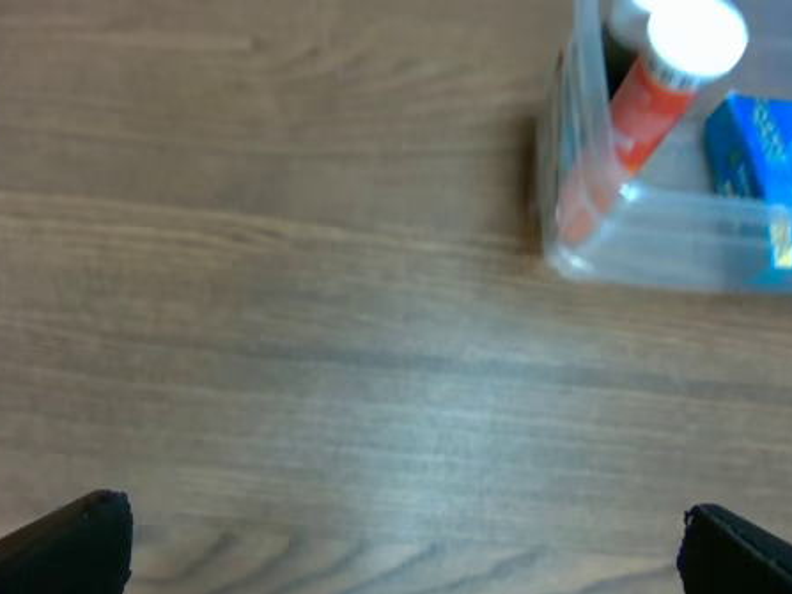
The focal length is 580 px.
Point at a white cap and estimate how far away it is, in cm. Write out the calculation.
Position in the image: (695, 29)
Opposite edges: (649, 40), (746, 40)
Apparent span = 746 - 649 = 97 px
Real span ≈ 3.4 cm
Depth = focal length * real span / apparent span = 580 * 3.4 / 97 = 20.3 cm
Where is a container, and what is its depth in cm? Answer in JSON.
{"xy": [644, 231], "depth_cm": 25.4}
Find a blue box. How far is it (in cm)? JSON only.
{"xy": [785, 148], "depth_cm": 32.2}
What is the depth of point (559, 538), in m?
0.27
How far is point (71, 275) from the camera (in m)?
0.29
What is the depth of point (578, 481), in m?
0.28
